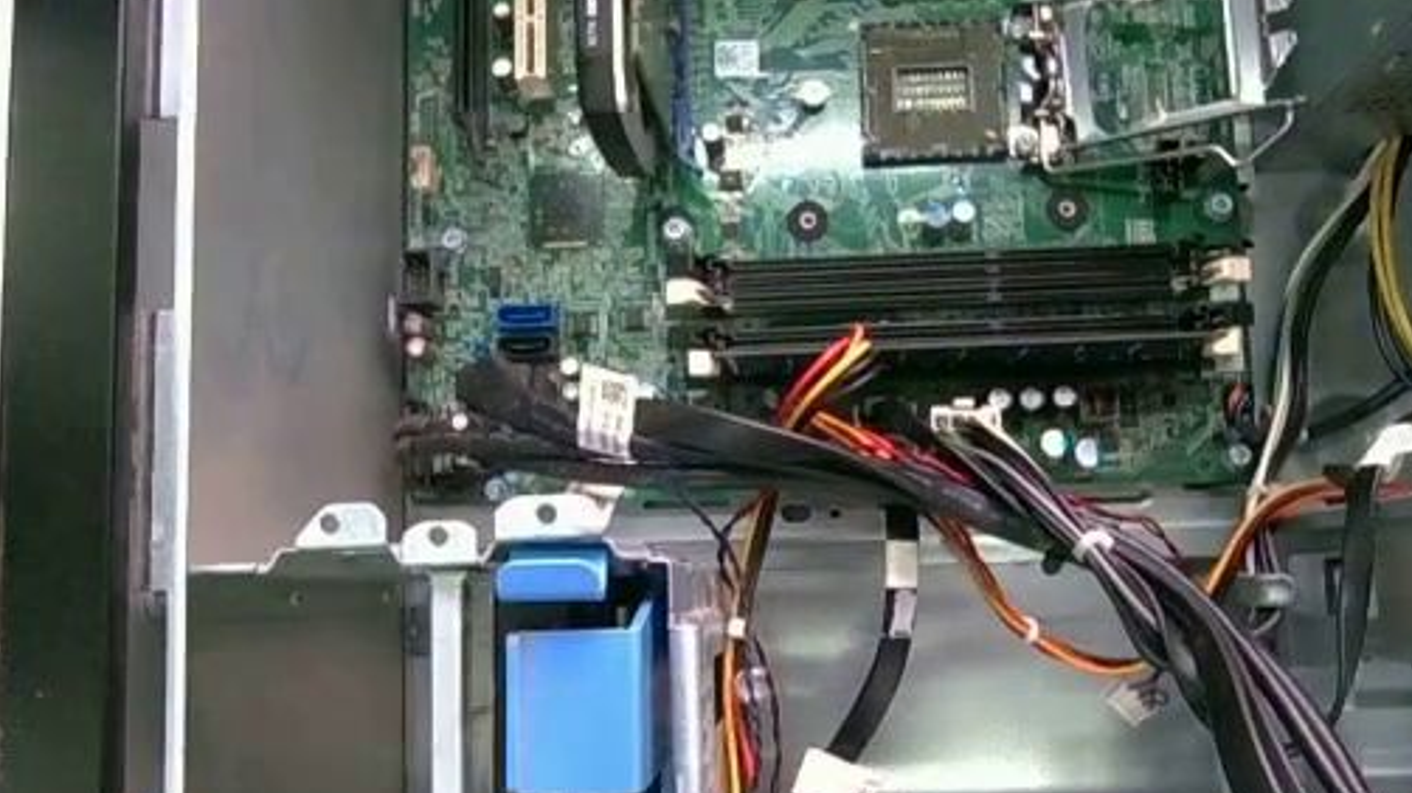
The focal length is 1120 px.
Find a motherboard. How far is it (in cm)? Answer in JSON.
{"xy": [780, 71], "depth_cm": 33.1}
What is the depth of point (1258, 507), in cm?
29.1
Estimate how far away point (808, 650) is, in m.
0.330
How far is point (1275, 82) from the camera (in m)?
0.297
